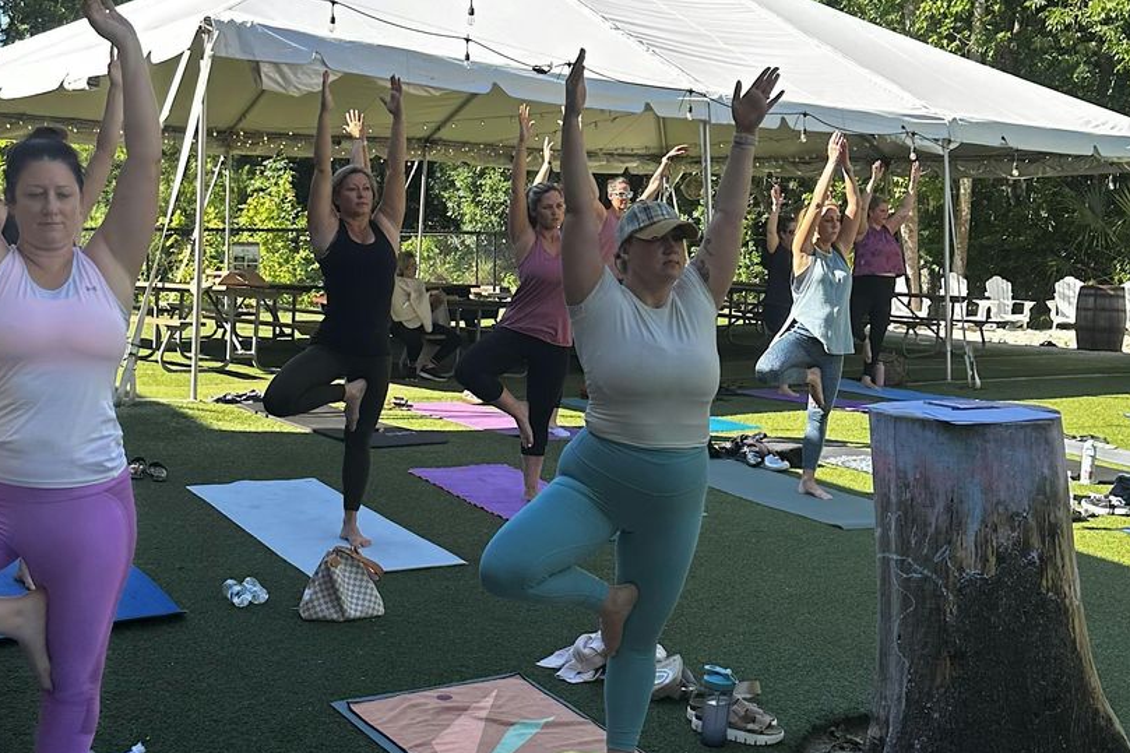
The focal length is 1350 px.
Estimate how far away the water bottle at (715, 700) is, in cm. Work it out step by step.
Edges: (721, 665), (709, 747)
Physical size ≈ 25.8 cm
Apparent size = √((721 − 709)² + (747 − 665)²) = 83 px
Depth = focal length × physical size / apparent size = 1350 × 25.8 / 83 = 419.6 cm
